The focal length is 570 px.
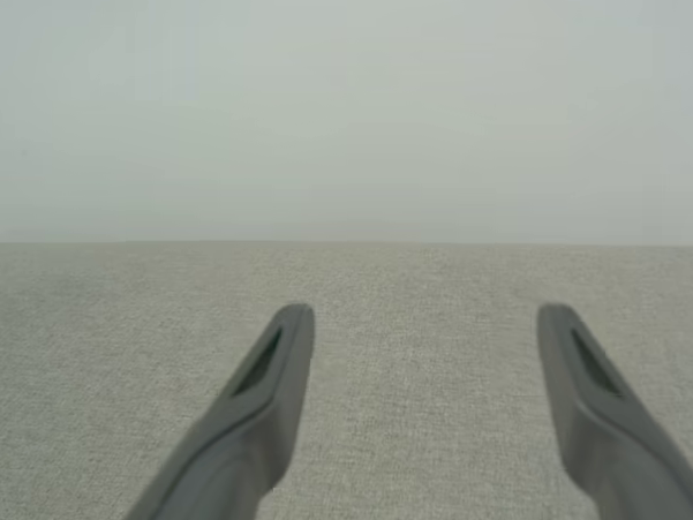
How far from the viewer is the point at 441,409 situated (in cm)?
30.2

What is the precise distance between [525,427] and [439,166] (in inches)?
15.50

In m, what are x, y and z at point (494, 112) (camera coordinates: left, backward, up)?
(-0.154, -0.583, 0.155)

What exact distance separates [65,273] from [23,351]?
123 mm

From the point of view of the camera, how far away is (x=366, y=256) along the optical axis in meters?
0.49

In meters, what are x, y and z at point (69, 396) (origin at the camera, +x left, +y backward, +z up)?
(0.166, -0.358, -0.083)

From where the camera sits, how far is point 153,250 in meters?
0.55

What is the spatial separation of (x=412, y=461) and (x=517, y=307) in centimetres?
15.2

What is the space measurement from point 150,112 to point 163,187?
93mm

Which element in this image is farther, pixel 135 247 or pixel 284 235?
pixel 284 235

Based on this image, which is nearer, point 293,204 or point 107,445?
point 107,445

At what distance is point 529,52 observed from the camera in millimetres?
547

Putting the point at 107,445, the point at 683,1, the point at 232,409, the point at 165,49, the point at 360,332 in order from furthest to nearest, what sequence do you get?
1. the point at 165,49
2. the point at 683,1
3. the point at 360,332
4. the point at 107,445
5. the point at 232,409

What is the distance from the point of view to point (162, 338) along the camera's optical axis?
399 mm

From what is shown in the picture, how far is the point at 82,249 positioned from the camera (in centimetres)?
57.9

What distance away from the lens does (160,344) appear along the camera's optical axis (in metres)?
0.39

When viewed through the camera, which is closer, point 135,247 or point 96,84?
point 135,247

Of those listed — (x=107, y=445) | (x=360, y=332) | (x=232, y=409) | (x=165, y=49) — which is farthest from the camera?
(x=165, y=49)

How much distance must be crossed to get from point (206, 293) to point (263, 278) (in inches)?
1.74

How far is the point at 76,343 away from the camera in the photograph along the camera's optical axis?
1.341 ft

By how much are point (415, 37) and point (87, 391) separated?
432 millimetres

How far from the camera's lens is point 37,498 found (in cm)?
29.3

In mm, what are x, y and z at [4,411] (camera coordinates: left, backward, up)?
(203, -354, -90)
